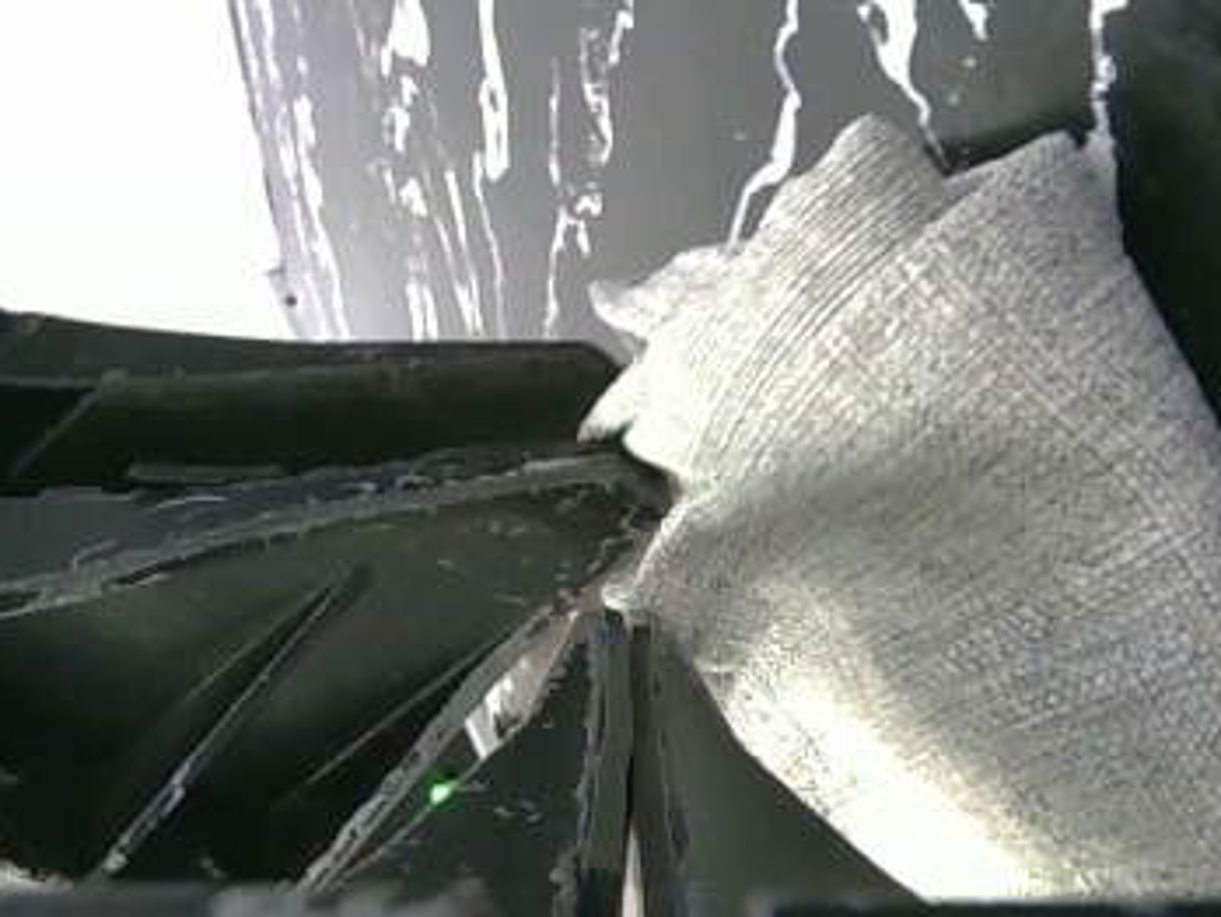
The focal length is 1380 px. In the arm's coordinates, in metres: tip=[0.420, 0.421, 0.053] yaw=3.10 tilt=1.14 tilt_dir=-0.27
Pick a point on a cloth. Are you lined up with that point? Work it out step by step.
Cloth: at (956, 561)
Going straight down, the gripper lands at: (936, 535)
Error right in the picture: about 0.028 m
Error up in the picture: about 0.028 m
Picture right, in the arm's axes = (cos(yaw), sin(yaw)) = (cos(3.10), sin(3.10)) = (-0.999, 0.042)
Picture up, in the arm's axes = (-sin(yaw), cos(yaw)) = (-0.042, -0.999)
Move = error right * picture right + error up * picture up = 0.028 * (-0.999, 0.042) + 0.028 * (-0.042, -0.999) = (-0.029, -0.027) m
Target = tip + move = (0.420, 0.421) + (-0.029, -0.027) = (0.391, 0.394) m
Distance to move = sqrt((-0.029)^2 + (-0.027)^2) = 0.040 m
Lined up (within 0.02 m)? 0.040 >= 0.02, so no
